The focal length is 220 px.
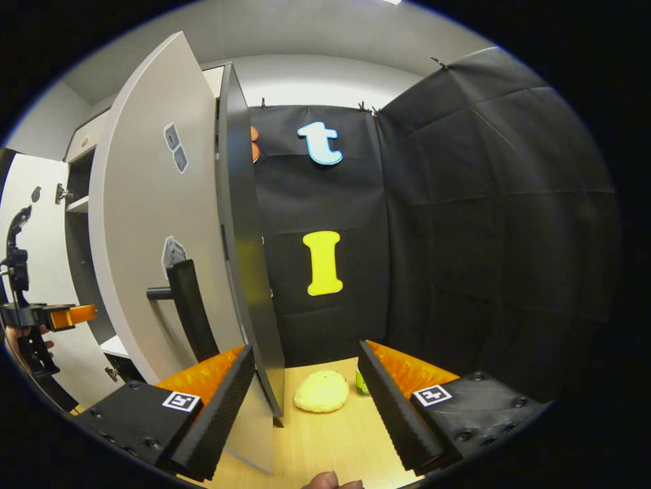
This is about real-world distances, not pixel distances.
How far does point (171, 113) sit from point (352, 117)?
3.805 ft

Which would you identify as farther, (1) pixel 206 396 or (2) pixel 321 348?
(2) pixel 321 348

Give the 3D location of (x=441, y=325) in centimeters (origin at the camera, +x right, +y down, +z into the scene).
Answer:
(49.5, 37.5, 76.2)

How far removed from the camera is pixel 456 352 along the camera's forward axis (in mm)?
657

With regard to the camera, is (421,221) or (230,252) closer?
(230,252)

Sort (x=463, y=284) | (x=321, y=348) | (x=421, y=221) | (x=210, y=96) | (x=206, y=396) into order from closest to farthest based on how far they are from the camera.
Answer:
1. (x=206, y=396)
2. (x=210, y=96)
3. (x=463, y=284)
4. (x=421, y=221)
5. (x=321, y=348)

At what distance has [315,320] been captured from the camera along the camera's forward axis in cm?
99.3

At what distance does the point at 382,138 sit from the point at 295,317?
113.8cm

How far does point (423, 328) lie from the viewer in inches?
33.83

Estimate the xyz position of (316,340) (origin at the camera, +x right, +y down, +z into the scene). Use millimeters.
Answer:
(-36, 547, 997)

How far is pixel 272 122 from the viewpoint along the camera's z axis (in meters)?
0.906

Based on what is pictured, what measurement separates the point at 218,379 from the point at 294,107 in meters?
1.259

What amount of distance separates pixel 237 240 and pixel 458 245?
730mm

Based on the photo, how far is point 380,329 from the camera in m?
1.093

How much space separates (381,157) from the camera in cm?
106.4

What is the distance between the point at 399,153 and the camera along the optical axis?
3.024ft

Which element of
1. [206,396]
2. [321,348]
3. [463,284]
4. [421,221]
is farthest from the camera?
[321,348]

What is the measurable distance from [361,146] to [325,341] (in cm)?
116.2

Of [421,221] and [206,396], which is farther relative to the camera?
[421,221]

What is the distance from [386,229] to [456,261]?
436 mm

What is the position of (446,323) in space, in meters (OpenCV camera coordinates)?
(0.506, 0.357, 0.738)

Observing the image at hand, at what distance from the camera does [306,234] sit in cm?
96.8

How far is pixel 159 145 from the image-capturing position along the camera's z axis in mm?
129
